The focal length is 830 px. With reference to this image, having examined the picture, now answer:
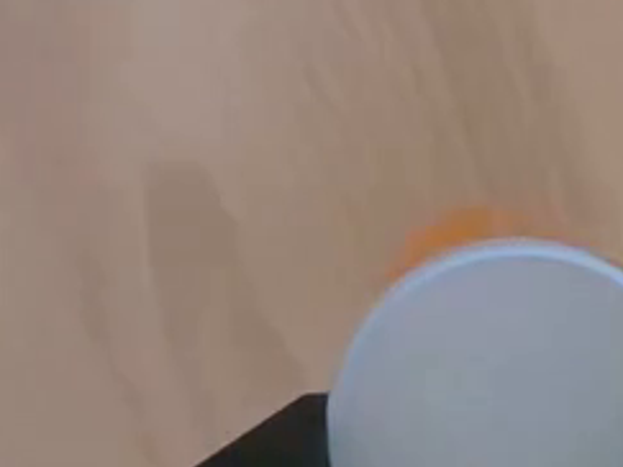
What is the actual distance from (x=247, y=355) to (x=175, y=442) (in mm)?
28

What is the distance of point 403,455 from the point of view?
0.095 metres

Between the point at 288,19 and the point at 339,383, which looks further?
the point at 288,19

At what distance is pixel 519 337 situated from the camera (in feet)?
0.304

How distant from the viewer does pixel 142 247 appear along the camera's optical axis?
0.200 meters

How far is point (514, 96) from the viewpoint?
0.627 ft

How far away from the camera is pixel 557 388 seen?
0.092 meters

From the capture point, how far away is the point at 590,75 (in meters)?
0.189

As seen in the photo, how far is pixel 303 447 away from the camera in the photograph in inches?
3.43

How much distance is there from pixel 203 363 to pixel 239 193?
1.62 inches

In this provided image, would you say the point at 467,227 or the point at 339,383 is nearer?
the point at 339,383

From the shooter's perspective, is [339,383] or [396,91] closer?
[339,383]

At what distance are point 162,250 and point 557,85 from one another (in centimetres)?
9.9

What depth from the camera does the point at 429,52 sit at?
0.191 metres

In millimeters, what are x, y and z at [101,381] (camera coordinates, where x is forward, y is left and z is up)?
(204, 48, -35)

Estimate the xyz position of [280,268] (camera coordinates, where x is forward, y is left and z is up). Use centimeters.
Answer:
(19.9, 0.6, -0.8)

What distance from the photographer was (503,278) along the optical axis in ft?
0.304

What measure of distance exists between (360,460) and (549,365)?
0.080 ft

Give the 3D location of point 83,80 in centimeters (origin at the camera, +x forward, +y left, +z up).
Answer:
(19.6, 4.9, 3.3)

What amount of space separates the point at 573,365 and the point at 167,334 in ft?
0.417
